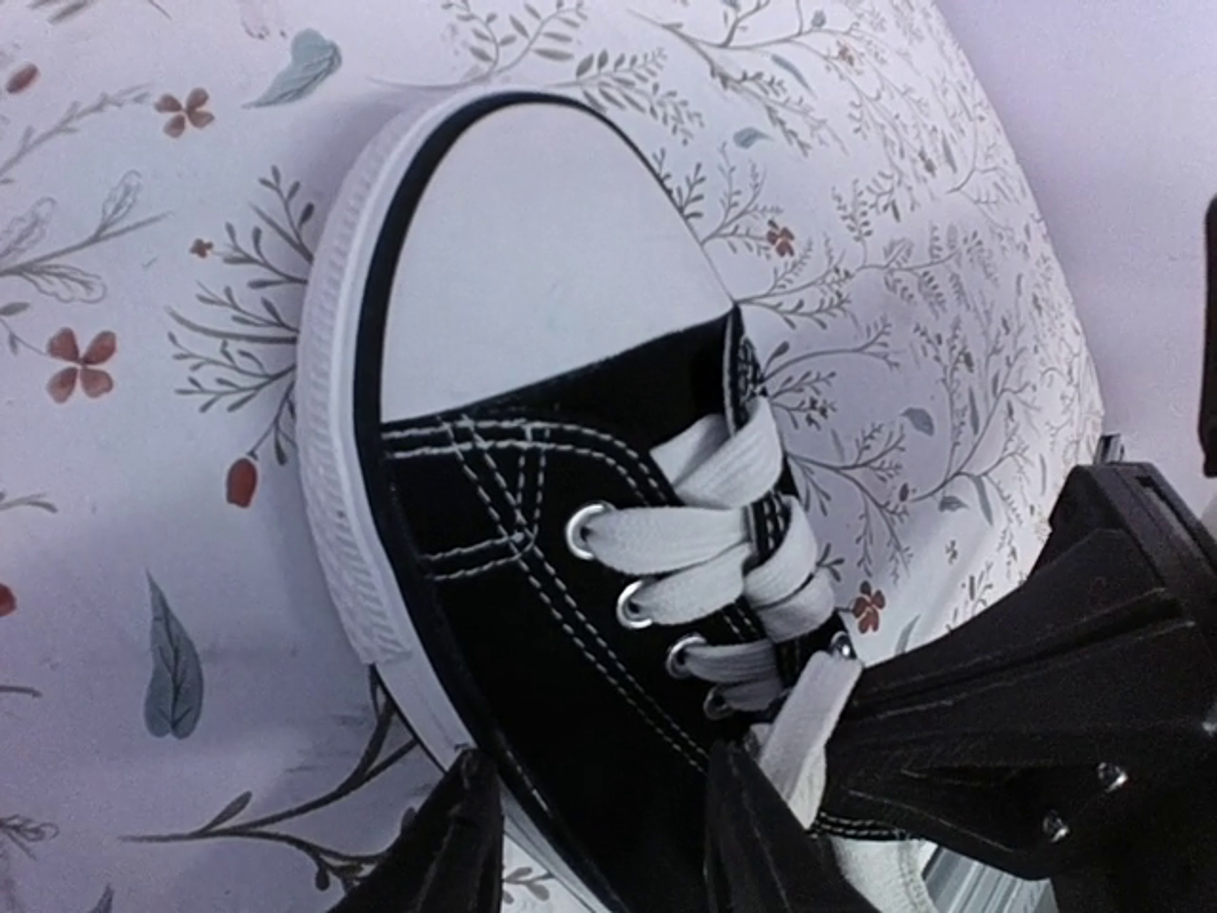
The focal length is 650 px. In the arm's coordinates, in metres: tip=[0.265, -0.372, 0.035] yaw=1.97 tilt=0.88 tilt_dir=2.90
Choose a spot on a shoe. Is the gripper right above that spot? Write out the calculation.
Shoe: at (563, 537)
Going straight down, the gripper lands at: (588, 769)
Gap right in the image ~ -0.009 m
Gap up in the image ~ 0.038 m
Image right, in the arm's axes = (cos(yaw), sin(yaw)) = (cos(1.97), sin(1.97)) = (-0.389, 0.921)
Image up, in the arm's axes = (-sin(yaw), cos(yaw)) = (-0.921, -0.389)
Move = gap right * image right + gap up * image up = -0.009 * (-0.389, 0.921) + 0.038 * (-0.921, -0.389) = (-0.031, -0.023) m
Target = tip + move = (0.265, -0.372) + (-0.031, -0.023) = (0.234, -0.395) m
Distance to move = sqrt((-0.031)**2 + (-0.023)**2) = 0.039 m
Lined up (within 0.02 m)? 0.039 >= 0.02, so no
